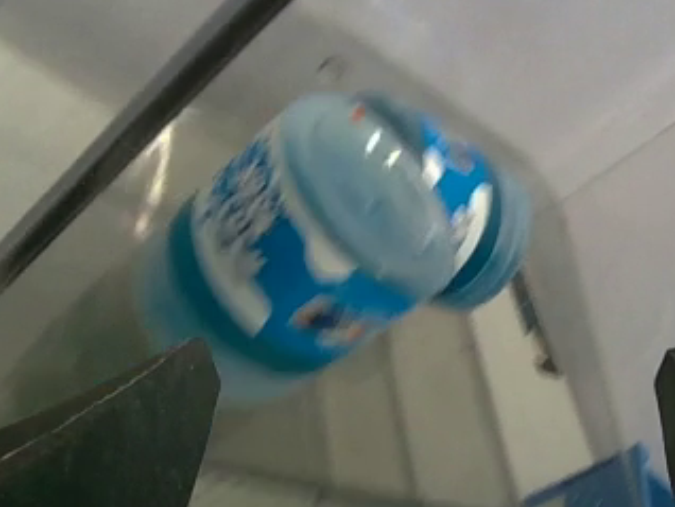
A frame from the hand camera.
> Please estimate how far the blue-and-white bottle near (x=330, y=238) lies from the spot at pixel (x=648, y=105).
Measured in 3D, the distance from the blue-and-white bottle near (x=330, y=238) to the spot at pixel (x=648, y=105) is 49.5 cm.
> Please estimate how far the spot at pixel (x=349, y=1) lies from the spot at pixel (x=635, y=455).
Measured in 3D, the distance from the spot at pixel (x=349, y=1) to the spot at pixel (x=635, y=455) is 30.8 cm.
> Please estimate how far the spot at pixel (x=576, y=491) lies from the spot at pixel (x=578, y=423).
Measured in 3D, the distance from the spot at pixel (x=576, y=491) to the spot at pixel (x=578, y=423) is 25.8 cm.
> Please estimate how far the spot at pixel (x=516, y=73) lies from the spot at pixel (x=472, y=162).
Measured in 3D, the distance from the spot at pixel (x=516, y=73) to the spot at pixel (x=472, y=162) is 31.2 cm.
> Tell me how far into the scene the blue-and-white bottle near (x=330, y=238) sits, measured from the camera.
The z-distance from the camera to the blue-and-white bottle near (x=330, y=238) is 21.7 cm.
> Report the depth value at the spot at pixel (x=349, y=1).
The camera sees the spot at pixel (x=349, y=1) at a depth of 50.4 cm.
